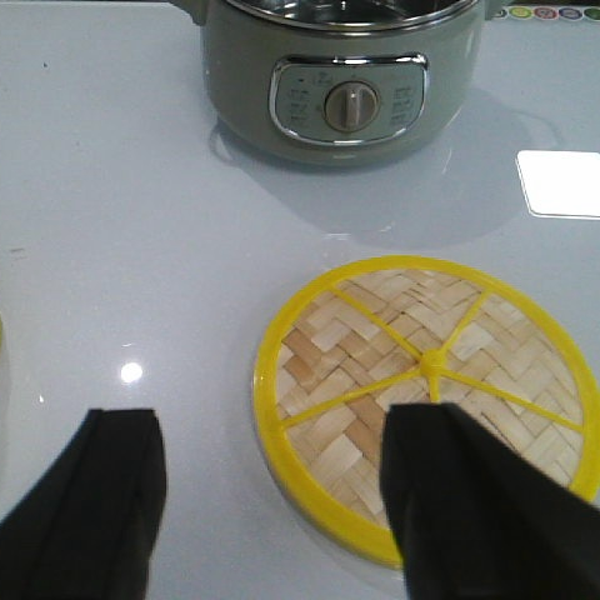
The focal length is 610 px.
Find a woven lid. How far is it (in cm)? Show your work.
Pixel: (390, 330)
Opposite edges: (265, 453), (574, 344)
Apparent size = √((574 − 265)² + (453 − 344)²) = 328 px
Real size ≈ 22.0 cm
Depth = focal length × real size / apparent size = 610 × 22.0 / 328 = 40.9 cm
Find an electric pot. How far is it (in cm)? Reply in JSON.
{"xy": [324, 81], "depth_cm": 45.9}
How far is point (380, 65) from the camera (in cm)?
45.1
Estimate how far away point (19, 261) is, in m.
0.49
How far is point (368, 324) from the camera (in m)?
0.41
